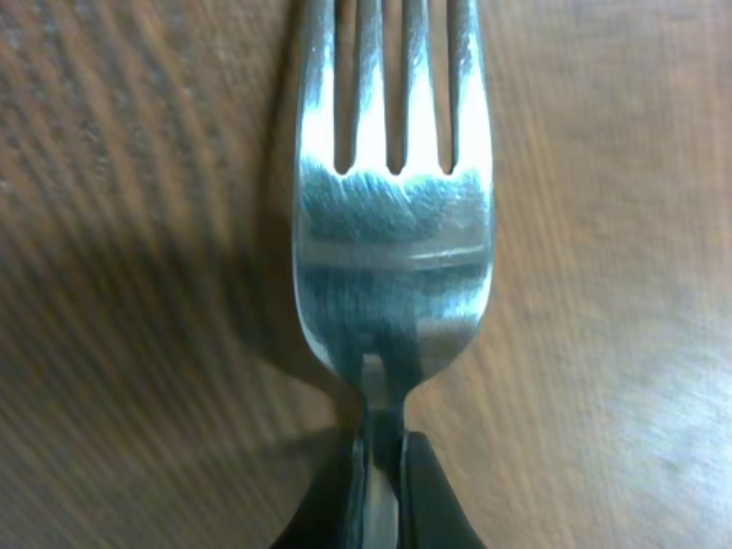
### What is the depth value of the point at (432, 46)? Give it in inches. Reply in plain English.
Somewhere near 2.8 inches.

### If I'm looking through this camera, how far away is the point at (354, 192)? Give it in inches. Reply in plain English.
Looks like 2.8 inches.

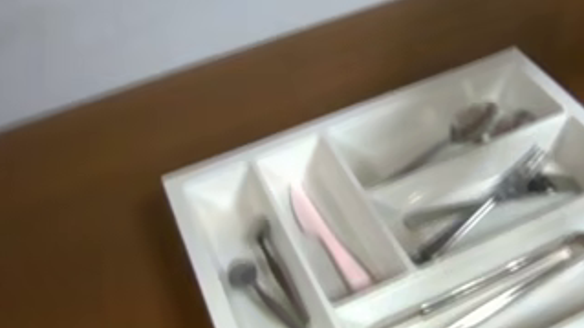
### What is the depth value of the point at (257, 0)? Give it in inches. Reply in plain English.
Somewhere near 32.0 inches.

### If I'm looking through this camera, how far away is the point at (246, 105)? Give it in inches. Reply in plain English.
Looks like 30.1 inches.

